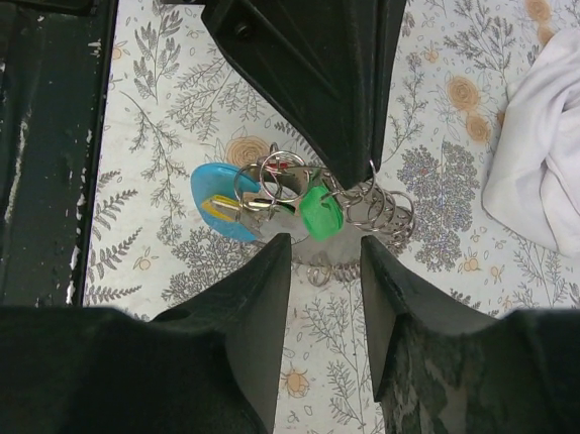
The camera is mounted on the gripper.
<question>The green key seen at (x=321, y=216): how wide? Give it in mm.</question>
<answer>Around 17 millimeters, I'd say.</answer>
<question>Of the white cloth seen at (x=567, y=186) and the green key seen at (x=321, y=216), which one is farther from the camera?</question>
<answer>My answer is the white cloth.</answer>
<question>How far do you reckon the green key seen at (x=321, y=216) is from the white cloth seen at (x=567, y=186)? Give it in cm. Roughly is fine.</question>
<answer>That's roughly 34 centimeters.</answer>
